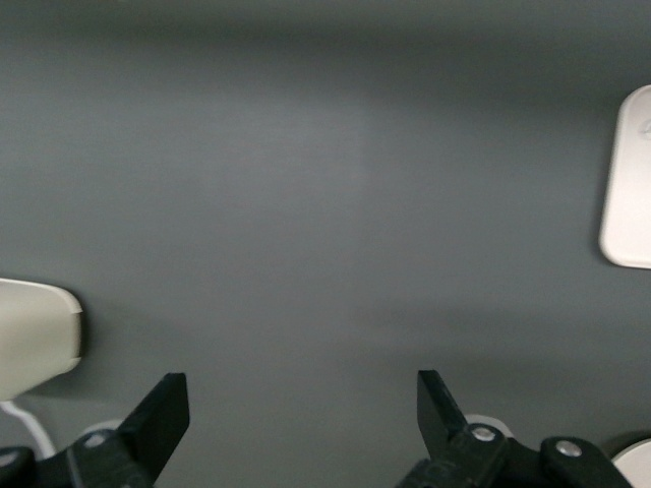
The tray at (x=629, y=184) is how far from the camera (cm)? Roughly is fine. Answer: roughly 49 cm
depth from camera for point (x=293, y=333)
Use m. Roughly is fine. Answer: roughly 0.56 m
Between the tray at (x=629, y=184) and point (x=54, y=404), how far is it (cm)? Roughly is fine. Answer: roughly 88 cm
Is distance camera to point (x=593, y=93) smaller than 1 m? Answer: yep
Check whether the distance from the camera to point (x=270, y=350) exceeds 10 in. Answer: yep
